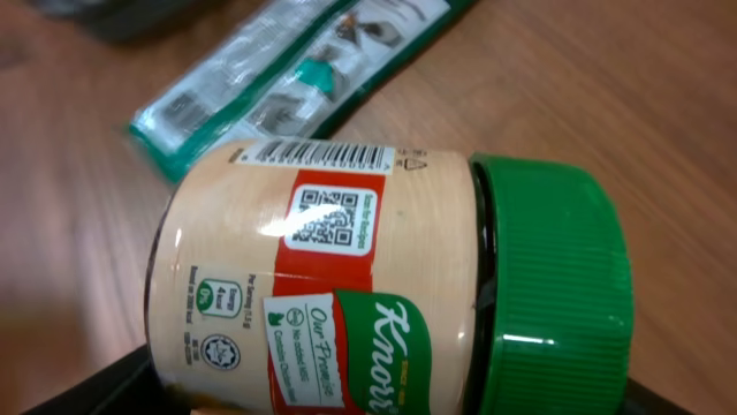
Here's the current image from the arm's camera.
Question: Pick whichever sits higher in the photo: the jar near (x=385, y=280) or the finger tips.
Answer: The jar near (x=385, y=280).

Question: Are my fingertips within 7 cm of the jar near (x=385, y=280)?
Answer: Yes.

